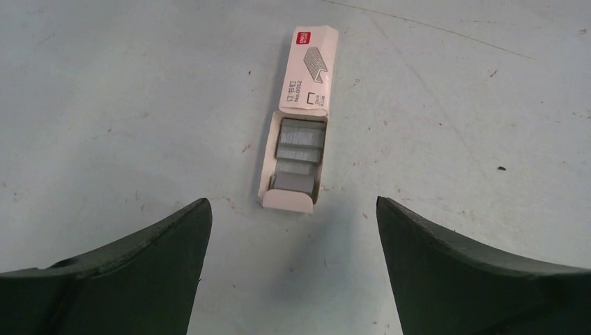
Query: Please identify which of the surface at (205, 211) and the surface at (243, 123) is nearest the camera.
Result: surface at (205, 211)
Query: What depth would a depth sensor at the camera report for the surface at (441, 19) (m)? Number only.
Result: 0.201
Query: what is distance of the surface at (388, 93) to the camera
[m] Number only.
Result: 0.192
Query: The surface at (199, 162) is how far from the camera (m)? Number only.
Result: 0.193
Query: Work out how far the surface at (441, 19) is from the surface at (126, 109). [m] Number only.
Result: 0.224
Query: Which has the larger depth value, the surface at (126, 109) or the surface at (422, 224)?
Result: surface at (126, 109)
